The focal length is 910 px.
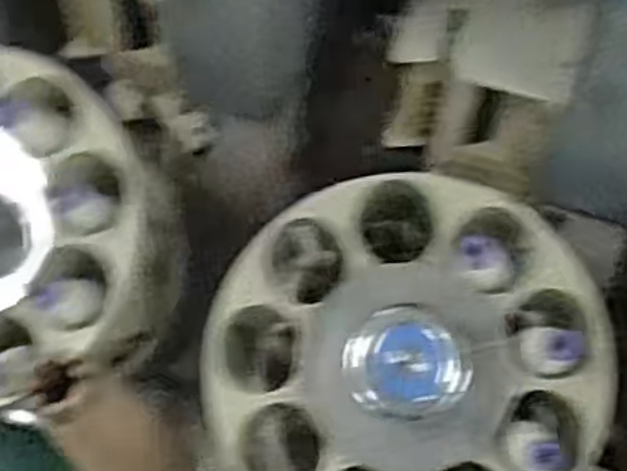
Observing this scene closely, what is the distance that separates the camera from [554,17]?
2.286 feet

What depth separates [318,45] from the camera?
2.755 ft

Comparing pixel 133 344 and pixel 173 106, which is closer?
pixel 133 344

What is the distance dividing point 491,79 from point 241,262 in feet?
0.897

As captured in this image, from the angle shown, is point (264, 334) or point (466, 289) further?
point (264, 334)

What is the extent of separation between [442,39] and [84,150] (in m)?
0.303

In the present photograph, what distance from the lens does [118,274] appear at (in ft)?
2.002

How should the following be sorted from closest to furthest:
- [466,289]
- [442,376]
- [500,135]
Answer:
[442,376], [466,289], [500,135]

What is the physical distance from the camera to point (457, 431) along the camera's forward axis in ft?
1.874

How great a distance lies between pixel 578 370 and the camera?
567 millimetres

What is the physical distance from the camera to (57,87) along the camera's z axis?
0.616 meters

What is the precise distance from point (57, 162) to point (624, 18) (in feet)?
1.277

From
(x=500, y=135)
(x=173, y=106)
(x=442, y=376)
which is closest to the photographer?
(x=442, y=376)

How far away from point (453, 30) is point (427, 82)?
0.052 m

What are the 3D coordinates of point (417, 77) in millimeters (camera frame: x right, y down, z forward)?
(87, -132, 766)

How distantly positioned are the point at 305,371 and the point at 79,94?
0.792ft

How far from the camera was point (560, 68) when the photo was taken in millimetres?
709

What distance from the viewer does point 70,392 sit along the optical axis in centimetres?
52.7

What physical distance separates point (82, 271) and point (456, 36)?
34.9cm

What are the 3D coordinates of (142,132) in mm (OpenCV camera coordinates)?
(-163, -98, 876)

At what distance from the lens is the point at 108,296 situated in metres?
0.607

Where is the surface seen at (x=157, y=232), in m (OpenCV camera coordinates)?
(-0.128, -0.002, 0.746)

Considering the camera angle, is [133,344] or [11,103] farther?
[133,344]
